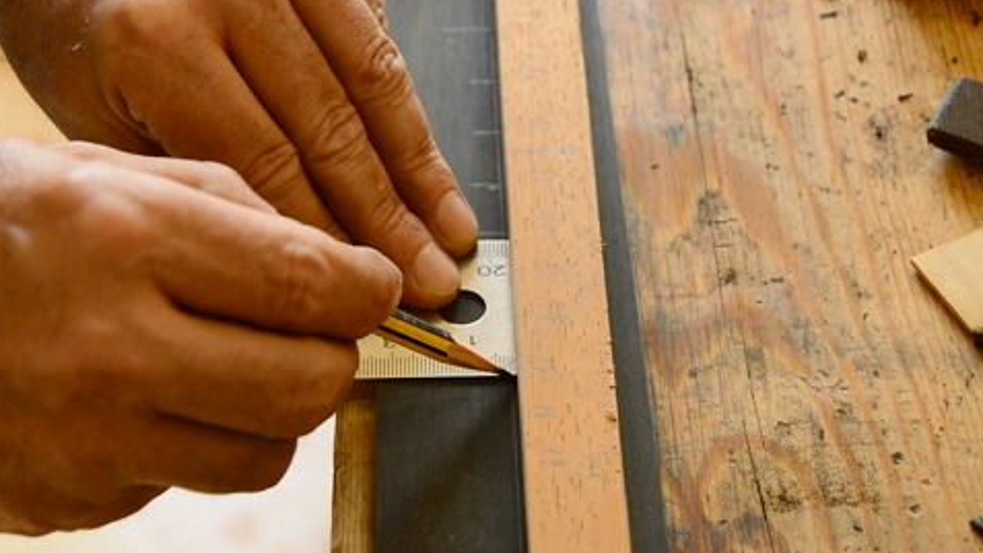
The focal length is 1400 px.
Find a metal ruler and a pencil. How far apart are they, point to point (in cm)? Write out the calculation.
Metal ruler: pixel (458, 320), depth ≈ 33.6 cm
Pencil: pixel (433, 343), depth ≈ 30.9 cm
Gap in the image plane ≈ 0.7 cm
Depth gap = 33.6 − 30.9 = 2.7 cm
Distance = √(gap in the image plane² + depth gap²) = √(0.7² + 2.7²) = 2.8 cm
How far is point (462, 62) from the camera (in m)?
0.38
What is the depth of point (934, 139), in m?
0.35
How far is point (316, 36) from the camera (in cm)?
32.8
